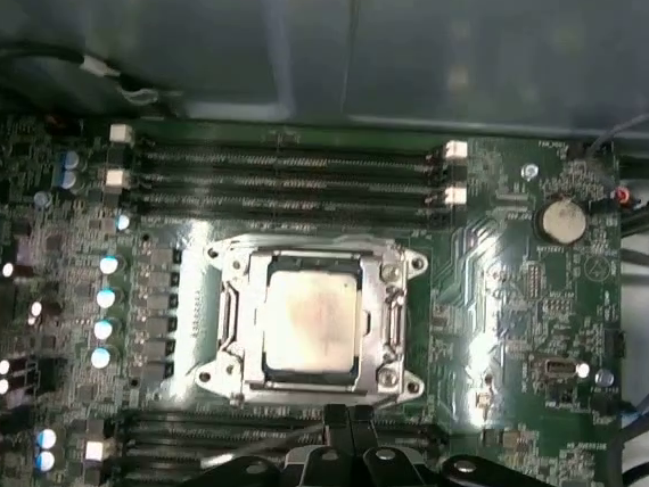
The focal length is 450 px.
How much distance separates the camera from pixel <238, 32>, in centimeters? 14.7 cm.
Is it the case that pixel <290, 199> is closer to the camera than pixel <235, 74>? No.
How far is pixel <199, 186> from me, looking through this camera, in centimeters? 20.9 cm.
